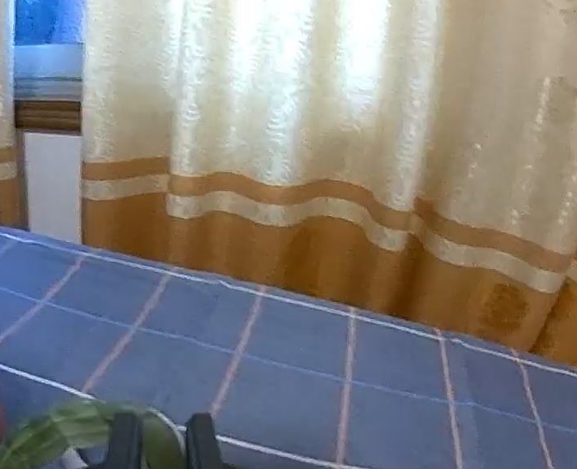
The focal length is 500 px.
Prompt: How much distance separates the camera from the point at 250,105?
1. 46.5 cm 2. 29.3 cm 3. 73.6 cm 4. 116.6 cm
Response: 3.

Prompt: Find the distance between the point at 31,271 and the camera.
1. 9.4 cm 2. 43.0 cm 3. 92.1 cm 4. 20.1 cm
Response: 2.

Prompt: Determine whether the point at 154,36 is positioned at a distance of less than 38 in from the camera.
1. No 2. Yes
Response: 2.

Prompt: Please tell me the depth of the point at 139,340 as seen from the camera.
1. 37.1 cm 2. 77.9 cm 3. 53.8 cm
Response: 1.

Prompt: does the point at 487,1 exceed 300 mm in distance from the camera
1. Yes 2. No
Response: 1.

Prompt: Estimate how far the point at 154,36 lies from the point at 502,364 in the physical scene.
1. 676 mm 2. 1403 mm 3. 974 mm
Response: 1.

